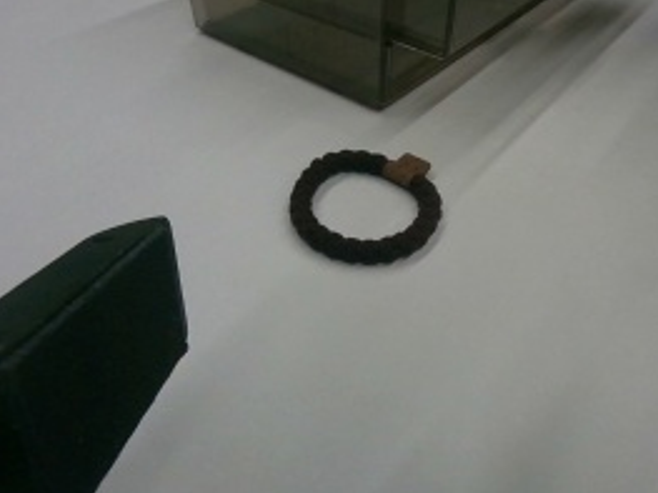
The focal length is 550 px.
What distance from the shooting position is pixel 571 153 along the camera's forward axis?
0.789ft

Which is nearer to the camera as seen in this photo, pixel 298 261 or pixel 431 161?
pixel 298 261

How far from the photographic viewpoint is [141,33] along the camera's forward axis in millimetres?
330

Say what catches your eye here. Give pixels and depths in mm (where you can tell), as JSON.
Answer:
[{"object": "box", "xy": [374, 18], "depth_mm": 235}, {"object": "ring", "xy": [364, 254]}]

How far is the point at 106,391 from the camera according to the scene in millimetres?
78

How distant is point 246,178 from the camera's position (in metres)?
0.233

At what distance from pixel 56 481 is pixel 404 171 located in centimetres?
17.7

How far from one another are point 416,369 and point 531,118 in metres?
0.159

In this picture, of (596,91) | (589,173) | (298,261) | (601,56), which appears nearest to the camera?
(298,261)

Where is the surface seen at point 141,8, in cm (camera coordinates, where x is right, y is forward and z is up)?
(-11.4, 35.4, 14.7)

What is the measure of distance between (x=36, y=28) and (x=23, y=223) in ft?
0.571

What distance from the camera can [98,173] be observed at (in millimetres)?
238

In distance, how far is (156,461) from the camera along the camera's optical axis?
0.490 feet

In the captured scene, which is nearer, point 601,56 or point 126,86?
point 126,86

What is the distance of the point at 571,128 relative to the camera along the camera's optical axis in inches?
10.03

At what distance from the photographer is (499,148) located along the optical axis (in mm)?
245

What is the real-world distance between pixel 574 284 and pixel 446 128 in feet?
0.343

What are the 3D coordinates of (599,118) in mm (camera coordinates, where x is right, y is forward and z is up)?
(138, 262, 65)
